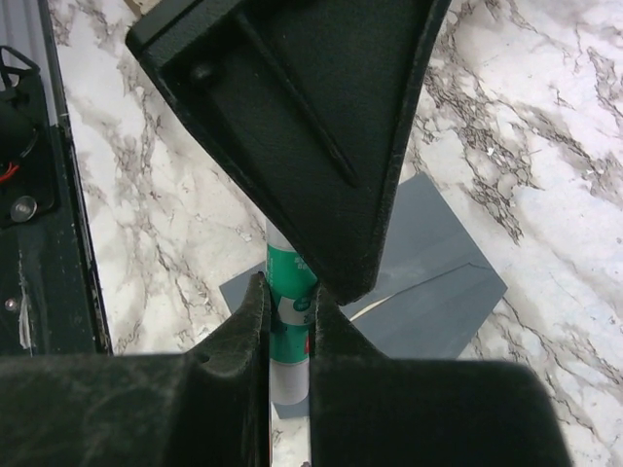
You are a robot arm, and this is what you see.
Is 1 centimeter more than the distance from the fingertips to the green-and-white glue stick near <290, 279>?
No
